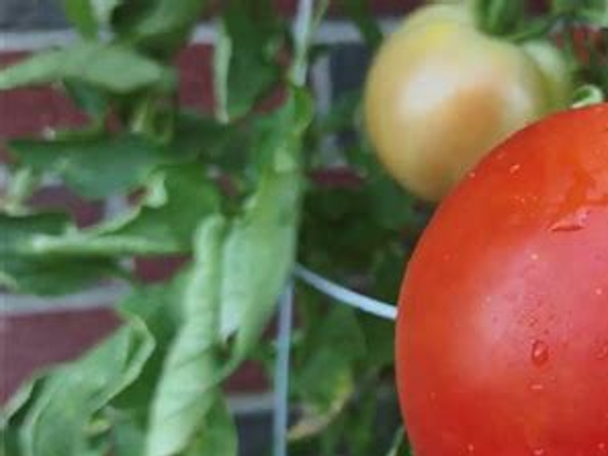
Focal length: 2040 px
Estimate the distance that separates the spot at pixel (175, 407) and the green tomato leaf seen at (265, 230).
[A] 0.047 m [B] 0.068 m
B
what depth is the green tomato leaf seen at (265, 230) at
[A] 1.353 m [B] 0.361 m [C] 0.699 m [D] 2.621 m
C
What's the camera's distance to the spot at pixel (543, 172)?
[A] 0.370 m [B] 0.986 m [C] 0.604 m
C
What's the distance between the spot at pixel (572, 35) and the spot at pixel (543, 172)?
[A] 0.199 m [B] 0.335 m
A
